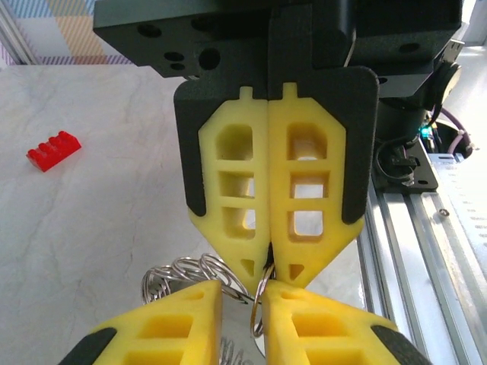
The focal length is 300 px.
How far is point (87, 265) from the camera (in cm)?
31.4
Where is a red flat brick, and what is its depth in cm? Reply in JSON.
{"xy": [52, 150], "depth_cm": 42.2}
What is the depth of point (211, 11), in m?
0.07
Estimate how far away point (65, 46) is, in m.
0.71
